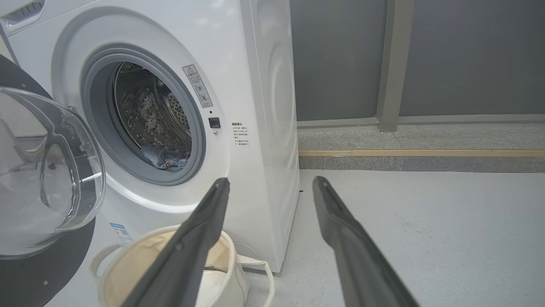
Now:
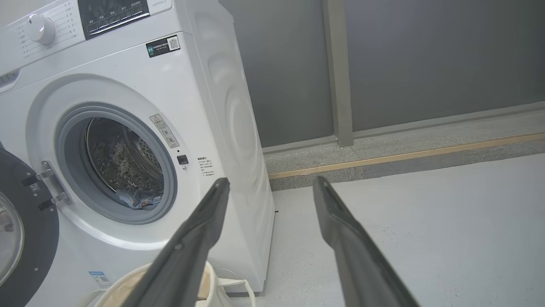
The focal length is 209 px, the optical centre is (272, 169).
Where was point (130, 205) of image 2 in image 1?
[154, 164]
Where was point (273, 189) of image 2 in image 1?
[300, 167]
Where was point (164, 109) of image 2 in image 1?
[200, 59]
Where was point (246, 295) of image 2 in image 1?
[262, 273]
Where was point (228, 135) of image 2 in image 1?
[269, 100]
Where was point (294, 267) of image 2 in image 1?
[315, 254]
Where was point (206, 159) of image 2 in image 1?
[241, 126]
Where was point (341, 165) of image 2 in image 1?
[380, 152]
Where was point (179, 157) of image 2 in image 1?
[210, 120]
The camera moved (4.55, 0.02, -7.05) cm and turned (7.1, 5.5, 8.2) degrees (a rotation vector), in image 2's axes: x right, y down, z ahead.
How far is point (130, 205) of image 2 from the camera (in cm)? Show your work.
In image 1: (154, 164)
Lens distortion: small
Corrected for the turn = (154, 164) rotated by (-7.1, -5.5, -8.2) degrees = (127, 210)
Disparity in y = 210 - 205 = 5 px, too small to triangulate
Estimated depth ≈ 67.6 cm
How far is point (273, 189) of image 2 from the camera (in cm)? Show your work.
In image 1: (300, 167)
Lens distortion: small
Corrected for the turn = (300, 167) rotated by (-7.1, -5.5, -8.2) degrees = (281, 190)
Disparity in x = 281 - 273 = 8 px, too small to triangulate
Estimated depth ≈ 128.0 cm
